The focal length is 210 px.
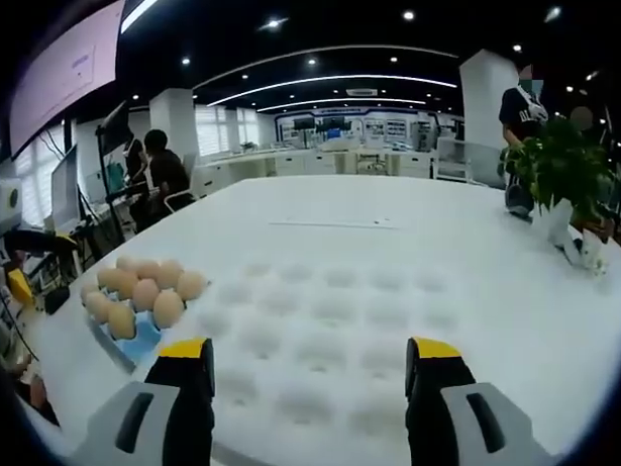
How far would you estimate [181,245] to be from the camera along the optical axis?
418 mm

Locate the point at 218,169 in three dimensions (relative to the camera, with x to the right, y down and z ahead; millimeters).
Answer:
(-1421, -1000, 2993)

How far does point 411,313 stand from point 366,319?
5.2 centimetres

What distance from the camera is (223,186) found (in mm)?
3072

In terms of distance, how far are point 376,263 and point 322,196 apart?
1.340 ft

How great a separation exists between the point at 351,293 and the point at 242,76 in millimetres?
5181

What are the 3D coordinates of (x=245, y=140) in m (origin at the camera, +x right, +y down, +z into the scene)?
(-1.985, -2.891, 5.945)

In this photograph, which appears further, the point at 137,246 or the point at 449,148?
the point at 449,148

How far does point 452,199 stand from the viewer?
0.580m

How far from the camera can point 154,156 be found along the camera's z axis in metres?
1.482

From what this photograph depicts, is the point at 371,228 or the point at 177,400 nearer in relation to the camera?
the point at 177,400

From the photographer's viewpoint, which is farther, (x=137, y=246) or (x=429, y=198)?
(x=429, y=198)

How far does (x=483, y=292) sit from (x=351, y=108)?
21.943 feet

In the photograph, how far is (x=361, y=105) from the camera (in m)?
5.476

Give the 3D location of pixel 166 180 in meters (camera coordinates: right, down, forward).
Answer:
(-1.283, -0.483, 1.545)

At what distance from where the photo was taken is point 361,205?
55.3 cm

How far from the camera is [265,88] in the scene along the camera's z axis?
174.36 inches

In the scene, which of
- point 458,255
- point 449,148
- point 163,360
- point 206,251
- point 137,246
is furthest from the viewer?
point 449,148

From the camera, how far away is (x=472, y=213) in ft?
1.518

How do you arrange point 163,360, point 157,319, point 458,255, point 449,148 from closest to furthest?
1. point 163,360
2. point 157,319
3. point 458,255
4. point 449,148

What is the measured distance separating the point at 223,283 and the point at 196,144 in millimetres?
4861

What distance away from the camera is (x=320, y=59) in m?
3.290

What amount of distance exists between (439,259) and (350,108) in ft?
21.669
